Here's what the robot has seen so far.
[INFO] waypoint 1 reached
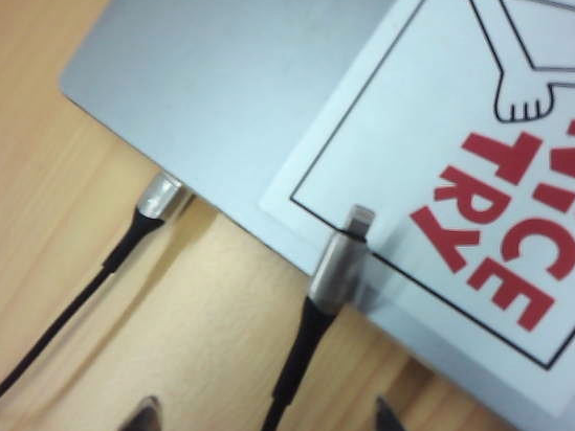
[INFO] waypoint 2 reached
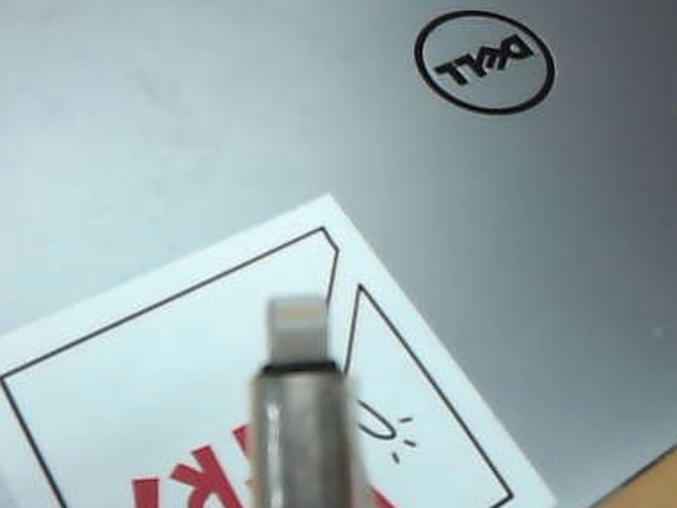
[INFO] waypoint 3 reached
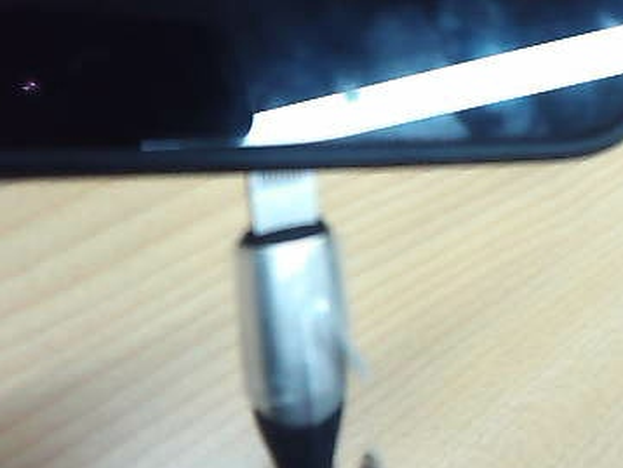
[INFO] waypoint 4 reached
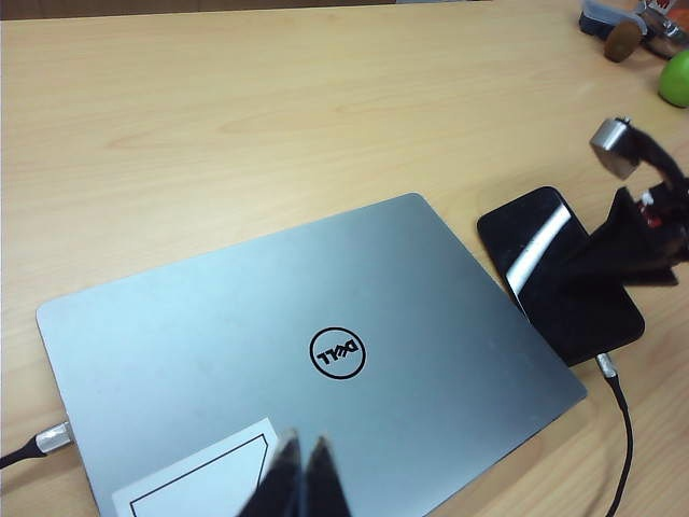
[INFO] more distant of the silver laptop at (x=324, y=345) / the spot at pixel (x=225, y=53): the spot at pixel (x=225, y=53)
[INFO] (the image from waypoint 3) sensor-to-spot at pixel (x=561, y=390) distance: 21.3cm
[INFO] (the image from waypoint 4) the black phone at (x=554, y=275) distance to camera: 43.9cm
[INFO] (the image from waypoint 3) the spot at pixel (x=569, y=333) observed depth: 22.1cm
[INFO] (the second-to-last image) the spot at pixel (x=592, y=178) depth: 24.5cm
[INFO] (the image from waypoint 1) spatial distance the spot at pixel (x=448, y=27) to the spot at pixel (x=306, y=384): 10.7cm
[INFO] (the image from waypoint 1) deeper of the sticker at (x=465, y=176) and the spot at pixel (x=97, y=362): the spot at pixel (x=97, y=362)
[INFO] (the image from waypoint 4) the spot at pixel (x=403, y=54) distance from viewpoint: 67.9cm
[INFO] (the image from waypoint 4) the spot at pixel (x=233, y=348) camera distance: 32.5cm
